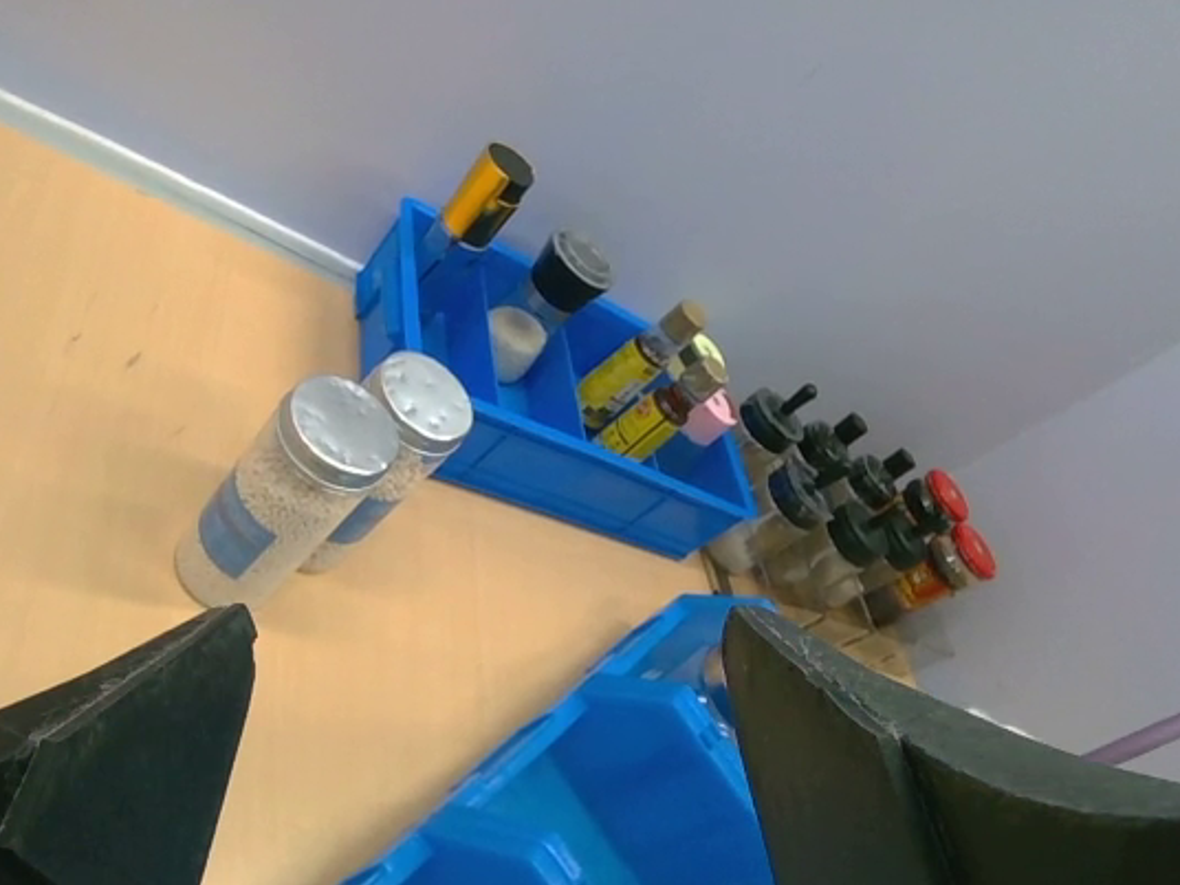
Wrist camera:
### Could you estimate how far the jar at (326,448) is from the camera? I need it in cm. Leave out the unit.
38.7

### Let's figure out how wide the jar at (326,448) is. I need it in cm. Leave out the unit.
5.6

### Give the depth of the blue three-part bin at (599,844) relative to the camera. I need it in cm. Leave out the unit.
55.9

